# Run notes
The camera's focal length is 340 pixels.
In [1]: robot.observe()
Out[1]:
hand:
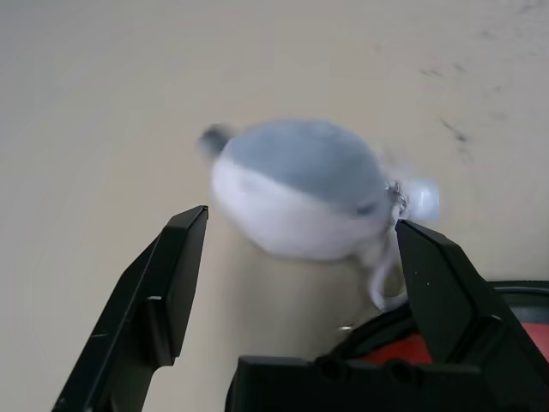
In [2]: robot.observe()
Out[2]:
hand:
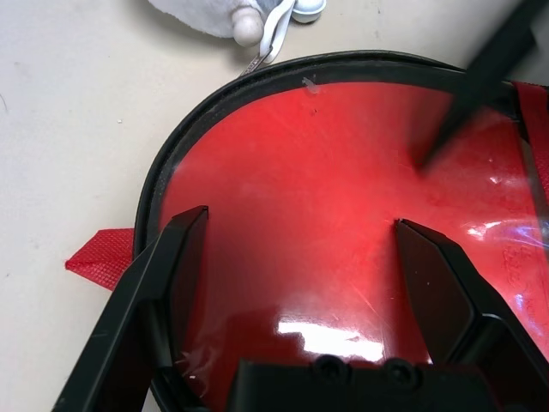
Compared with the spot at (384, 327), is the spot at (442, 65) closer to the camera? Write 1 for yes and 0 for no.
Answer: 0
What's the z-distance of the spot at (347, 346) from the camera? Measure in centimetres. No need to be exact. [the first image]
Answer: roughly 18 cm
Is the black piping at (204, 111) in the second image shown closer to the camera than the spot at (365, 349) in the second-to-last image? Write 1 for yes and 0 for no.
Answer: 1
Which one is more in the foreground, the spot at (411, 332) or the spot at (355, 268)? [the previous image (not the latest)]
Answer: the spot at (411, 332)
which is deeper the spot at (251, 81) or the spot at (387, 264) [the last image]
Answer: the spot at (251, 81)
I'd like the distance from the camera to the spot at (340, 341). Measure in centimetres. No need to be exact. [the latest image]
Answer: roughly 11 cm
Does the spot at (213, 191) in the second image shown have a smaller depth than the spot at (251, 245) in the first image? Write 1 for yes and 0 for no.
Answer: 1
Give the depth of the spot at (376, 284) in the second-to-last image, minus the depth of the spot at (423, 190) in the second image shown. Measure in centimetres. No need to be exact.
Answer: 5 cm
